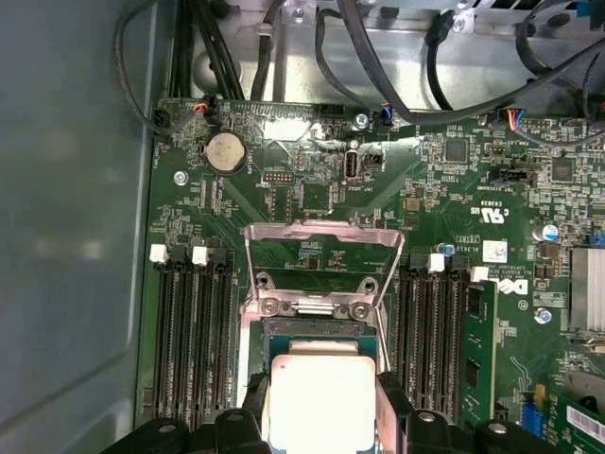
Q: Camera-wise, the cpu at 322,402 or the green motherboard at 284,188, which is closer? Reply in plain English.
A: In this photo, of the cpu at 322,402 and the green motherboard at 284,188, the one closer to the camera is the cpu.
Q: What's the camera depth reading for pixel 371,36? Reply in plain English.
A: Pixel 371,36 lies at roughly 8.6 inches from the camera.
Q: distance from camera to pixel 245,52? Reply in plain English.
A: Along the camera's viewing axis, pixel 245,52 is 8.7 inches out.
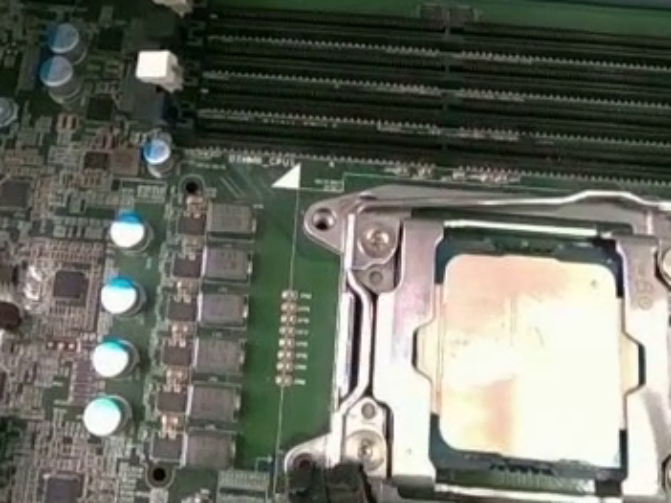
Q: What's the camera depth reading for the cpu at 517,358? Reply in plain English.
A: The cpu at 517,358 lies at roughly 6.7 inches from the camera.
Q: distance from camera to the green motherboard at 52,291? Reply in plain English.
A: Along the camera's viewing axis, the green motherboard at 52,291 is 6.9 inches out.
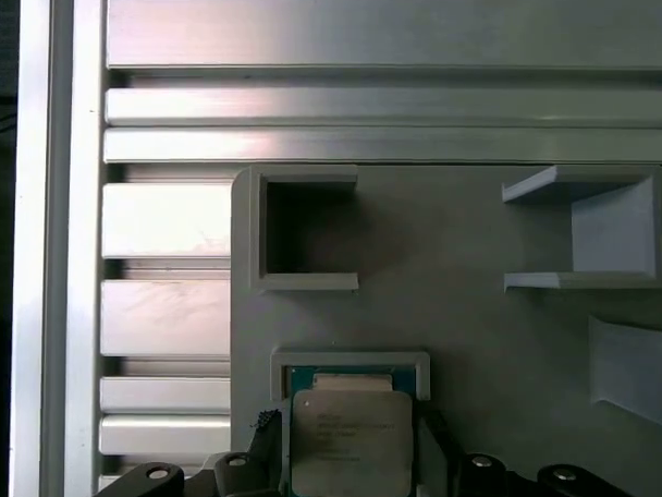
Q: What's the camera depth reading for the grey fixture plate at 490,317? Reply in plain English.
A: The grey fixture plate at 490,317 lies at roughly 6.7 inches from the camera.
Q: distance from camera to pixel 166,286? Reply in plain English.
A: Along the camera's viewing axis, pixel 166,286 is 6.9 inches out.
